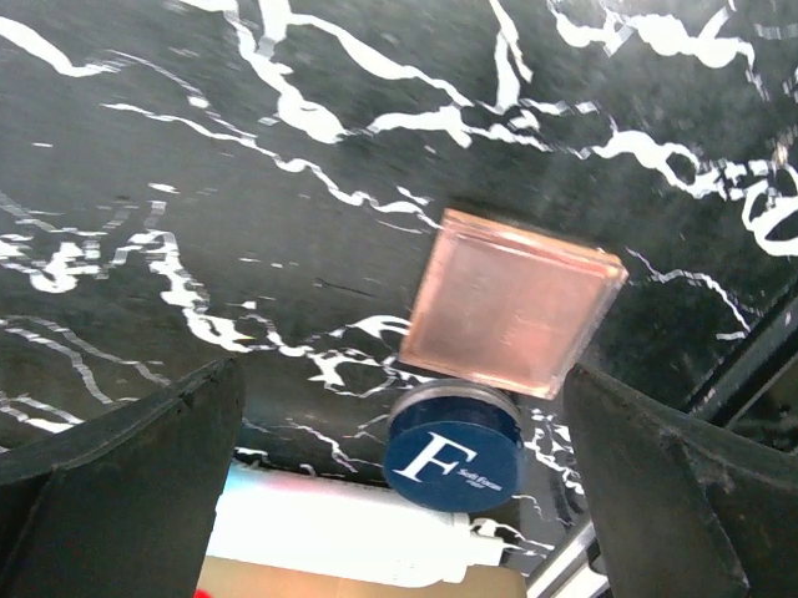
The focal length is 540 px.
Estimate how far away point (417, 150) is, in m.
0.182
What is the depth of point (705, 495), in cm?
7.9
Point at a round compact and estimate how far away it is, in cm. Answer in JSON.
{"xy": [454, 442], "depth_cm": 22.7}
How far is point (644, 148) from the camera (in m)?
0.176
